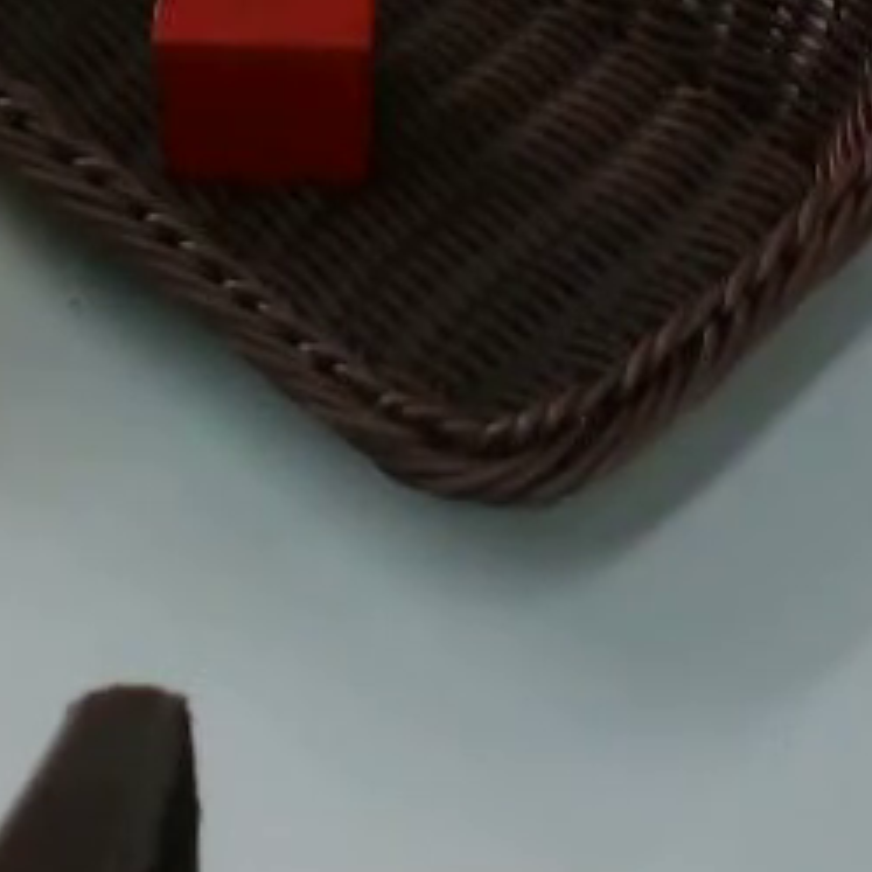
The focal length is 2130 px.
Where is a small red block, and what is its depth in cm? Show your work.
Position in the image: (264, 33)
Opposite edges: (155, 35), (372, 42)
Apparent size = sqrt((372 - 155)^2 + (42 - 35)^2) = 217 px
Physical size ≈ 4.9 cm
Distance from the camera = focal length * physical size / apparent size = 2130 * 4.9 / 217 = 48.1 cm
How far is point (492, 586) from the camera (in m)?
0.449
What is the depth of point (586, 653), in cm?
43.8
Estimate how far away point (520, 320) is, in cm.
48.5
